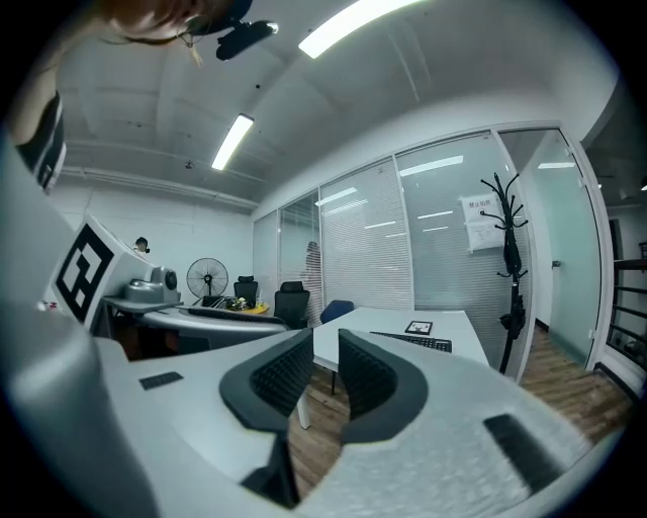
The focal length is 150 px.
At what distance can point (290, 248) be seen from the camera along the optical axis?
251.6 centimetres

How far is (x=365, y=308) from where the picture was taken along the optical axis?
5.013ft

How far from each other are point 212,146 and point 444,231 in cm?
400.3

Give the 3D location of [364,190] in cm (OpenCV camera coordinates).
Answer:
(46.8, -73.4, 166.7)

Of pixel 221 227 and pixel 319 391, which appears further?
pixel 221 227

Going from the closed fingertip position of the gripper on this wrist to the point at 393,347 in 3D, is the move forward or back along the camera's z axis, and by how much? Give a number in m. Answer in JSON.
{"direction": "back", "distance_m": 0.029}

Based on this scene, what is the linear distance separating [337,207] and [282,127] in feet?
6.70

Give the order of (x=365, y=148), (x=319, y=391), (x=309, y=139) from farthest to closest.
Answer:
(x=309, y=139) > (x=365, y=148) > (x=319, y=391)

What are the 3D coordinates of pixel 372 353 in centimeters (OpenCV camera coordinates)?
(2.7, 5.6, 7.4)

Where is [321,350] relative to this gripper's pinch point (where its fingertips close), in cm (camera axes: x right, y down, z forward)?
(-0.5, 44.0, 58.8)

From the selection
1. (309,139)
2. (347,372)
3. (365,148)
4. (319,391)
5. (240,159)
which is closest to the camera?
(347,372)

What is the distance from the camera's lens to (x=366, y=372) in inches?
2.97

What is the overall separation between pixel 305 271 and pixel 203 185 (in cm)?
321.1

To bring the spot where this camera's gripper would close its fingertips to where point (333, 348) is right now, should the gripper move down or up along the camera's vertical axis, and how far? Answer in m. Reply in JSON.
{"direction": "down", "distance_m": 0.439}

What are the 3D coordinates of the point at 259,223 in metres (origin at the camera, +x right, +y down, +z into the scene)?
(-1.542, -0.724, 3.406)

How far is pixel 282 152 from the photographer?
292.2cm

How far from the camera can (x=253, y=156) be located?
113.00 inches

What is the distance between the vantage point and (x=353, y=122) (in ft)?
5.86

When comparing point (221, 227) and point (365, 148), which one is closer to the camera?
point (365, 148)

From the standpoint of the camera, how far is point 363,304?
5.191 ft

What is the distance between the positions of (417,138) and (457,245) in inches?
46.79

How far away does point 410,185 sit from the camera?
131.8 cm

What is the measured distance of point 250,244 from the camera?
11.751 ft

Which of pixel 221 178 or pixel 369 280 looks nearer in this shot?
pixel 369 280

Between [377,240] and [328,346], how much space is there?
3.778ft

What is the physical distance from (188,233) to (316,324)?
10.543 ft

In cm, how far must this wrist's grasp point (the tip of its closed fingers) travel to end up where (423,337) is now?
81.7
